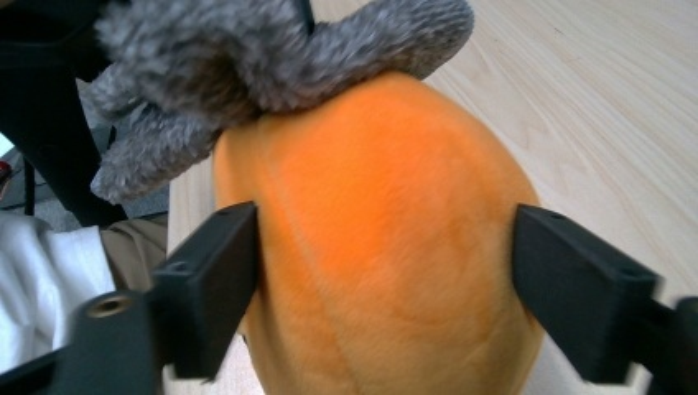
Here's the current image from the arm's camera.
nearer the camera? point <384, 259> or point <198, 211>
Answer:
point <384, 259>
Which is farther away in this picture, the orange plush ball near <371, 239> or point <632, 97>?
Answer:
point <632, 97>
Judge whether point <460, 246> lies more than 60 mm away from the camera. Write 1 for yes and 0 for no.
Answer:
1
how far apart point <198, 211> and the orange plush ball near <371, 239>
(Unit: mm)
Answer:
168
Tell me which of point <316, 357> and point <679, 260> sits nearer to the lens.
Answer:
point <316, 357>
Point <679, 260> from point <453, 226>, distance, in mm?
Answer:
178
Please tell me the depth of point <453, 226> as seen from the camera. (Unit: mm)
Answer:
86
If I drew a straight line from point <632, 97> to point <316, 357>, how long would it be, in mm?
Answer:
304
